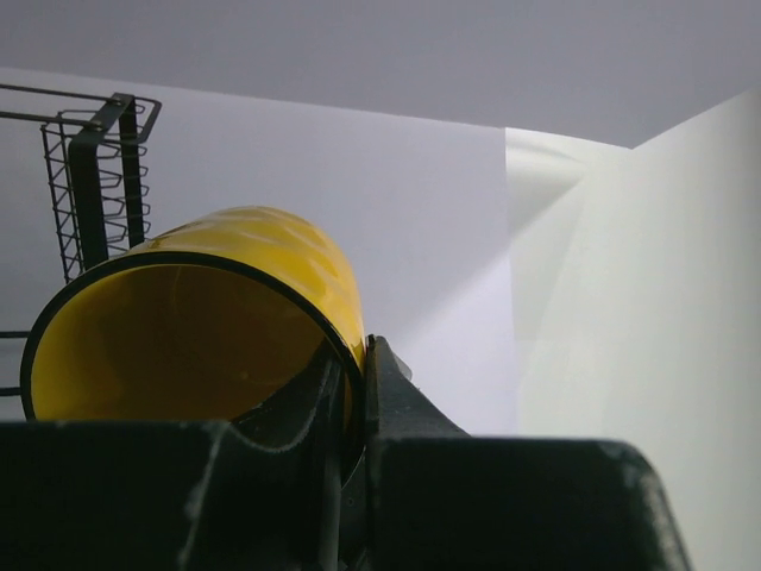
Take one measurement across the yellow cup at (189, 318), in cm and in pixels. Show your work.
Actual size ≈ 8.9 cm
Endpoints: (28, 340), (358, 297)
Size in pixels = √((358 − 28)² + (340 − 297)²) = 333 px
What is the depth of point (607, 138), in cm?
95.8
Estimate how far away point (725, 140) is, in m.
1.252
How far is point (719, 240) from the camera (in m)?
1.199
